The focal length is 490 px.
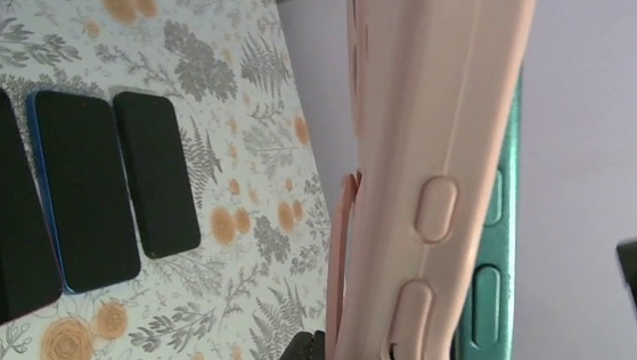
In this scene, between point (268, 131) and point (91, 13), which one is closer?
point (91, 13)

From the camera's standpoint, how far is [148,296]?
16.21 inches

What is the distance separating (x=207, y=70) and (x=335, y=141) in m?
0.315

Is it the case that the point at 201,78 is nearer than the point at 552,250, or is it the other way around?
the point at 201,78

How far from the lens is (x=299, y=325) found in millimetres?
624

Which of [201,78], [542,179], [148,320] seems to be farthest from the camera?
[542,179]

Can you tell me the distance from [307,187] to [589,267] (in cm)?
43.8

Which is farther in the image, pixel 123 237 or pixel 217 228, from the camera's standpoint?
pixel 217 228

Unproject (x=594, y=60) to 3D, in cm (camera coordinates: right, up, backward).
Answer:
(40.0, 17.2, -69.4)

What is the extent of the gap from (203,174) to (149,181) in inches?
3.52

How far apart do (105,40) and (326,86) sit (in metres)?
0.456

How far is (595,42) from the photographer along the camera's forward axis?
0.692 m

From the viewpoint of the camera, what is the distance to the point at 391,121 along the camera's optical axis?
0.048m

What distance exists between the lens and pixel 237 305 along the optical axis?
519 mm

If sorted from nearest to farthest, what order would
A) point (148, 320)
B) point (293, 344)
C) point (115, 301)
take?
point (293, 344) → point (115, 301) → point (148, 320)

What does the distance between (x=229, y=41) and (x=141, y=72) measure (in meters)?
0.191

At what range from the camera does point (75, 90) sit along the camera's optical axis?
0.394 metres

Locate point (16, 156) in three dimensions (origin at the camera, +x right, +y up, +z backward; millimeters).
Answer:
(-195, 15, -325)

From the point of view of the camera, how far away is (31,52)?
1.197ft

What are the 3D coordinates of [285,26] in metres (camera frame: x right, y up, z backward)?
(-0.057, 0.269, -0.868)

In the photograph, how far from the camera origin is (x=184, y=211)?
46.4 cm

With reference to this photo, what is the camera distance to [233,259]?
1.740 ft

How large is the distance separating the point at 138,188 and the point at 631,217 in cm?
66.2
